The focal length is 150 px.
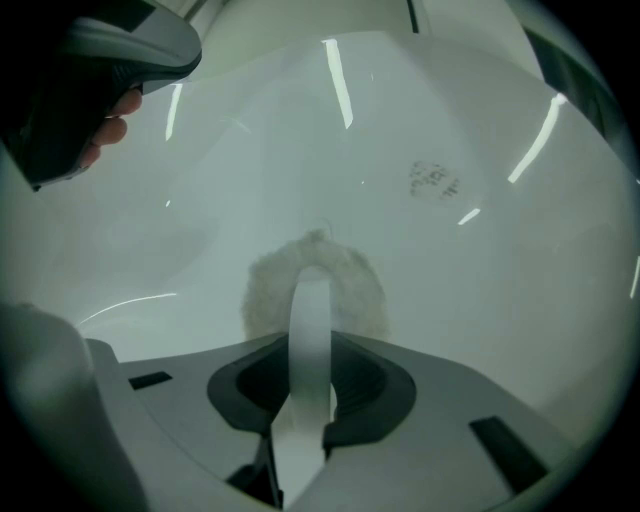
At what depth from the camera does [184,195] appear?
178 mm
